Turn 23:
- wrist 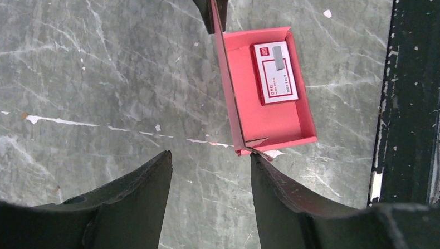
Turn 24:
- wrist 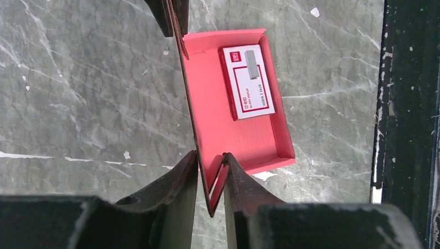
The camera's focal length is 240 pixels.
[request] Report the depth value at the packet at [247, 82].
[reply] 227 mm
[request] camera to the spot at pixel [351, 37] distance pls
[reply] 251 mm
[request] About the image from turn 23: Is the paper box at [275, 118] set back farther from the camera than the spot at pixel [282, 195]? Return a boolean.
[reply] True
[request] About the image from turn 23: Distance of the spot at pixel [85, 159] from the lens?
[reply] 296 mm
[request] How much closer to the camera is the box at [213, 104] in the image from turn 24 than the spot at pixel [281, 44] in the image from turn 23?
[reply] 37 mm
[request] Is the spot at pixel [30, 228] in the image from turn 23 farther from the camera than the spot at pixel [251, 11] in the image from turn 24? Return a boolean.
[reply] False
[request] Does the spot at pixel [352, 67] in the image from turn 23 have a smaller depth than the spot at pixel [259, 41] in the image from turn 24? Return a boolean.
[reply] False
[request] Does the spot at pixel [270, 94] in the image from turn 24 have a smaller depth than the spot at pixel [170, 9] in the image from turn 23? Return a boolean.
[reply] True
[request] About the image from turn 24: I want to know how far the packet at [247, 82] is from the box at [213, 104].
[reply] 39 mm
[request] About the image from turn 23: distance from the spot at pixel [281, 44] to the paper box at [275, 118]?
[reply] 83 mm
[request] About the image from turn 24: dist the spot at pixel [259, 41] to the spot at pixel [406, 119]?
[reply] 175 mm
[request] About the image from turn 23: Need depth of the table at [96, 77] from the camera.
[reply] 300 mm
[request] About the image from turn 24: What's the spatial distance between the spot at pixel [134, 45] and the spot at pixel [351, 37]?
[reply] 225 mm
